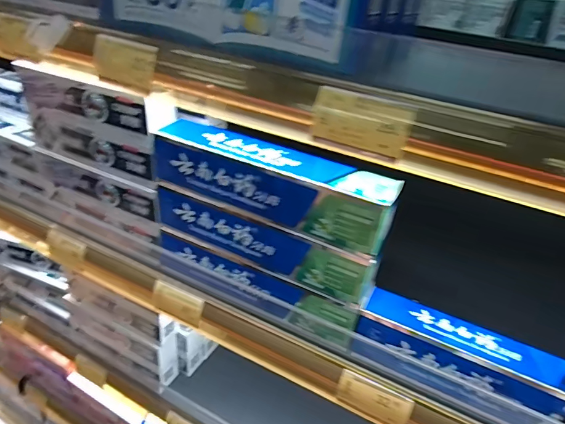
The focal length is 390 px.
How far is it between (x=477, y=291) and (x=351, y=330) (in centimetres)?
41.8

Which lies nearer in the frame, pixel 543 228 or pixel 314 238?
pixel 314 238

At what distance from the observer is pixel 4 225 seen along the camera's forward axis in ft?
2.23

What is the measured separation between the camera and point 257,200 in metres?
0.35

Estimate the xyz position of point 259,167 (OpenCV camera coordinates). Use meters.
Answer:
(-0.020, -0.038, 0.335)

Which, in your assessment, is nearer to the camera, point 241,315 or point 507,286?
point 241,315

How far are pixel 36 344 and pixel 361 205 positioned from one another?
74.3 centimetres

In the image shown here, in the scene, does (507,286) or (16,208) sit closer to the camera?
(16,208)

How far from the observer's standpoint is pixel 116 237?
1.547ft

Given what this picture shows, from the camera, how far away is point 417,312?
1.167ft

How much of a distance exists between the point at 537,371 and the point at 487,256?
396 millimetres

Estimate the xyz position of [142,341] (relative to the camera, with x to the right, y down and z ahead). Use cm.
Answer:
(-20.1, 18.6, 56.0)

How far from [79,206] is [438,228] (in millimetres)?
598

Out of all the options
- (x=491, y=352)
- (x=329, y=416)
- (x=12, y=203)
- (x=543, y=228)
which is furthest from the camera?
(x=329, y=416)

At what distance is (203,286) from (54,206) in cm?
24.3

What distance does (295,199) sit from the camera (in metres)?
0.33

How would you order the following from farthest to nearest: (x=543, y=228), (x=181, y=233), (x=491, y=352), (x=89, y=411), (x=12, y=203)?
(x=89, y=411) → (x=543, y=228) → (x=12, y=203) → (x=181, y=233) → (x=491, y=352)

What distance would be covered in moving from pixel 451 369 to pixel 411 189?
1.522ft

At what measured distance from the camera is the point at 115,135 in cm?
40.5

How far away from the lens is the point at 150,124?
1.233 feet

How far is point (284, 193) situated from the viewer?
332 millimetres

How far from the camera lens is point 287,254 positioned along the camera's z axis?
0.36m

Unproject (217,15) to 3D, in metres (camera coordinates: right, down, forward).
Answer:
(-0.049, -0.149, 0.296)
